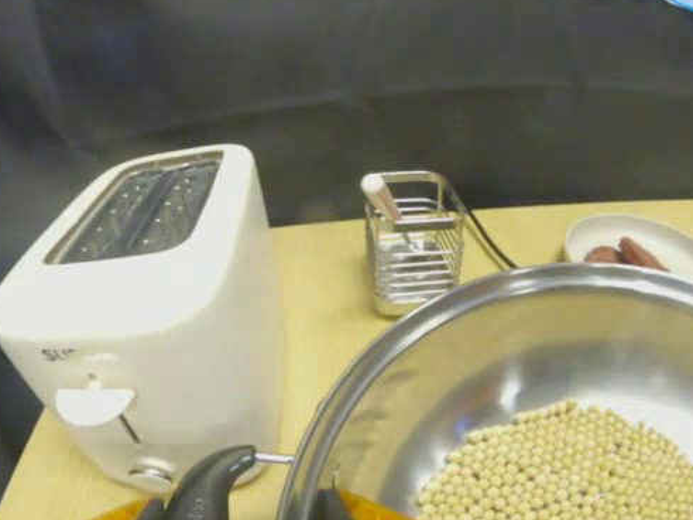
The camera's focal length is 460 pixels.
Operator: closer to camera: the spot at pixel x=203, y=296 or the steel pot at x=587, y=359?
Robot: the spot at pixel x=203, y=296
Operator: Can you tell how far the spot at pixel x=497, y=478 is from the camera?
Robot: 20.9 centimeters
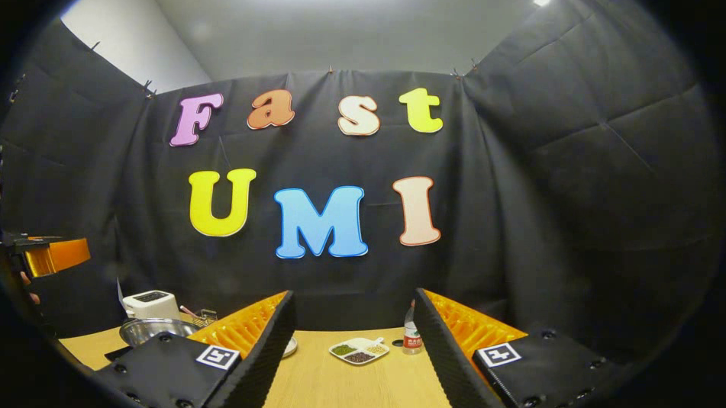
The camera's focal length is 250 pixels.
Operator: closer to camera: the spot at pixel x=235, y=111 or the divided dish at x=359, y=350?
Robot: the divided dish at x=359, y=350
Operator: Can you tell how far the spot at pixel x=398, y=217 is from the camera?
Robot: 98.4 centimeters
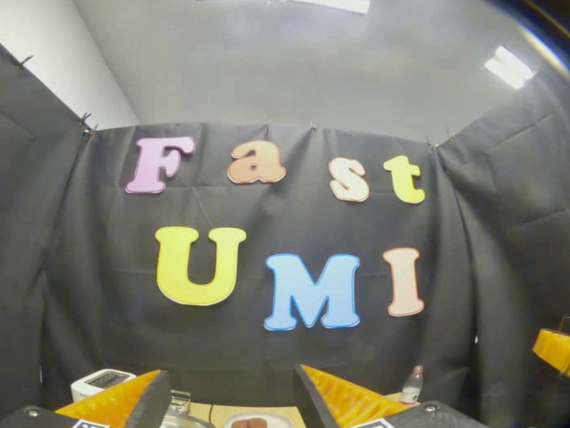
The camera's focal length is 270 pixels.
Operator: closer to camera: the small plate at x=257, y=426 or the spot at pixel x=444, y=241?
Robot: the small plate at x=257, y=426
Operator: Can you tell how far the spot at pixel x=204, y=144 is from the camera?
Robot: 119.9 centimeters
